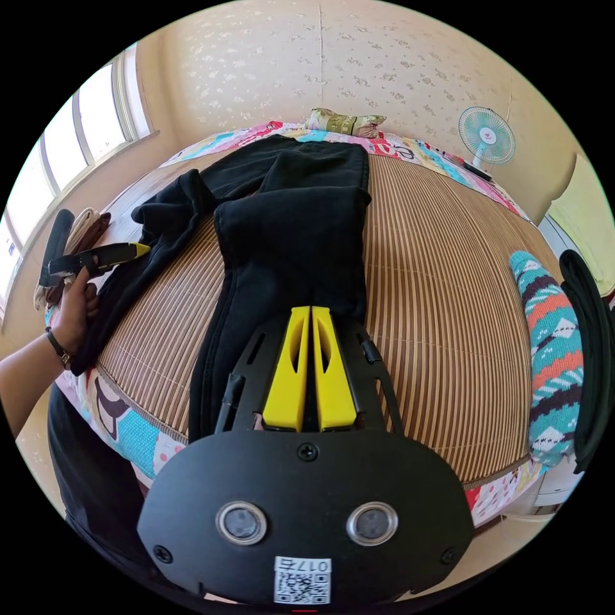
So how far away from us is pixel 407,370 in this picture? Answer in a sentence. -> The depth is 172 mm.
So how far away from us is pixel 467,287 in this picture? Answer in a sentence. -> The depth is 226 mm.
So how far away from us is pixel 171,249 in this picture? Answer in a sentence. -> The depth is 258 mm.
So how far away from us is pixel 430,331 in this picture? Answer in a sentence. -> The depth is 192 mm.
